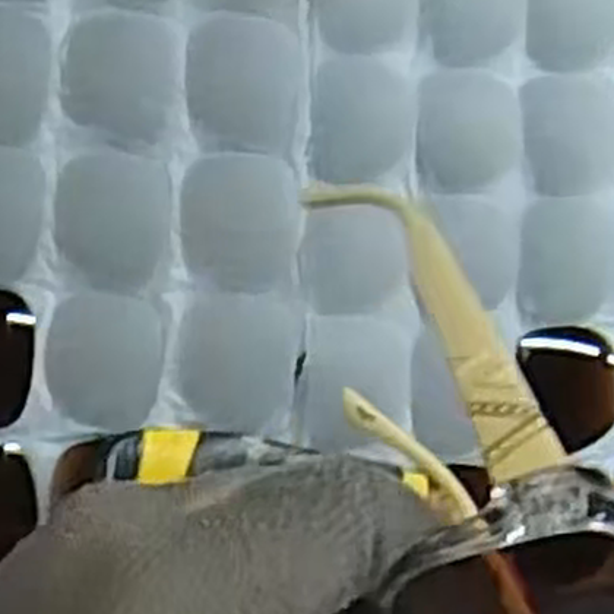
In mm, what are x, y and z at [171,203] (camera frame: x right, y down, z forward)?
(-57, -44, 475)

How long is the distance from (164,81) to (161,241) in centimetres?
6.9

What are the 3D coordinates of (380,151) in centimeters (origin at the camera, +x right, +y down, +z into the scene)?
(3.2, -6.9, 50.4)

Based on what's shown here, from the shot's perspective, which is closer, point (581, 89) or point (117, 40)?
point (117, 40)

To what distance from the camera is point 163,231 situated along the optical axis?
0.47 meters

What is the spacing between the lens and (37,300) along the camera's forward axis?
46.0cm

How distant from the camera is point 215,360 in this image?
18.87 inches

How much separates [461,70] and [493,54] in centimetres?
1.8

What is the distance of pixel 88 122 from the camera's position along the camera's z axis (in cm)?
46.8

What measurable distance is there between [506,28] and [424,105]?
0.181 ft

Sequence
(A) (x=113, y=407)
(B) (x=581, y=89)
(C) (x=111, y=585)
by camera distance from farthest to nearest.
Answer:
(B) (x=581, y=89) > (A) (x=113, y=407) > (C) (x=111, y=585)

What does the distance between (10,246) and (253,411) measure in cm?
12.3

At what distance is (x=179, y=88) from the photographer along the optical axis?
47.7 cm

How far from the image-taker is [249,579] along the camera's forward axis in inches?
7.41

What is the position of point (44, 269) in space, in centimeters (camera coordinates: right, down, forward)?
(-10.8, -1.5, 46.1)

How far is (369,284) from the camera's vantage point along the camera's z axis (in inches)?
19.71

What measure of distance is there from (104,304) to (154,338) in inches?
0.99

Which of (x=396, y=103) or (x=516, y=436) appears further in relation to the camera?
(x=396, y=103)

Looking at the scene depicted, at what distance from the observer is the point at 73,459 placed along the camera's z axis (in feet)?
1.52

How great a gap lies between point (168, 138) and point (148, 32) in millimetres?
47

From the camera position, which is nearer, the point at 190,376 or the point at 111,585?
the point at 111,585

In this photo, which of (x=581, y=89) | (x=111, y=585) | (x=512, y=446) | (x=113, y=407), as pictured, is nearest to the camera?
(x=111, y=585)

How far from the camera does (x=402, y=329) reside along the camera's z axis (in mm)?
503
